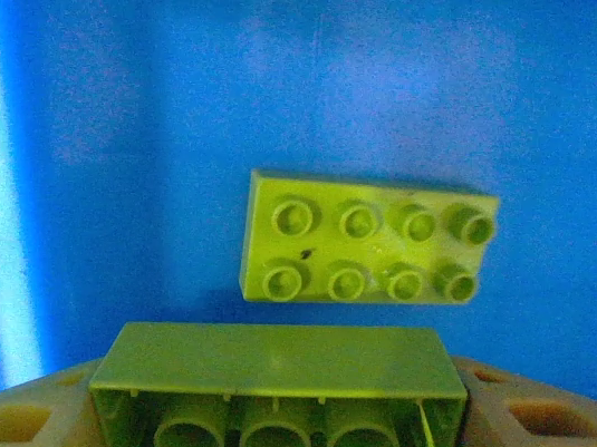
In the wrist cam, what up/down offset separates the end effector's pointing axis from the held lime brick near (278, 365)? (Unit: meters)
In the wrist view, the vertical jog that puts the tool tip in line with the held lime brick near (278, 365) is 0.015 meters up.
